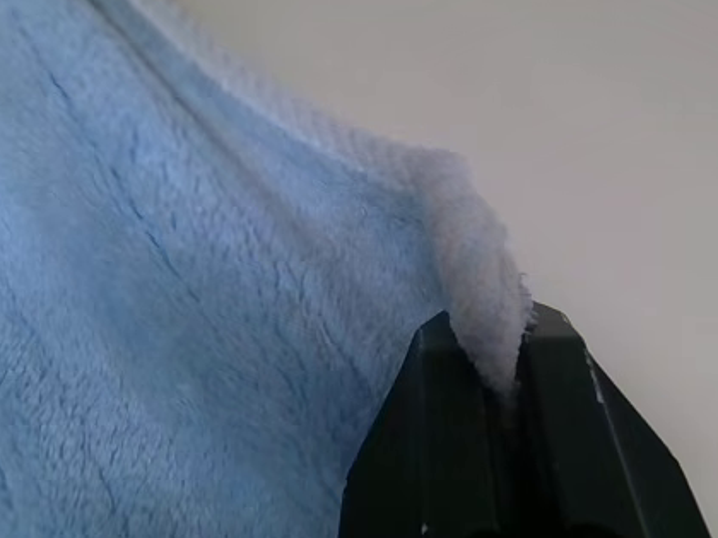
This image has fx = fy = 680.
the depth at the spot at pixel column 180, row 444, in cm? 8.8 centimeters
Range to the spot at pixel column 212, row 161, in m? 0.110 meters
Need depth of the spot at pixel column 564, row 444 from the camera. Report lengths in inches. 2.4 inches
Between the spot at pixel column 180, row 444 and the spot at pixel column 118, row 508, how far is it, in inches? 0.4 inches
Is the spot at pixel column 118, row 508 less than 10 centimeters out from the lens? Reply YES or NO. YES
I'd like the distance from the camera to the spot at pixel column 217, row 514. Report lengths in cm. 8.3 centimeters
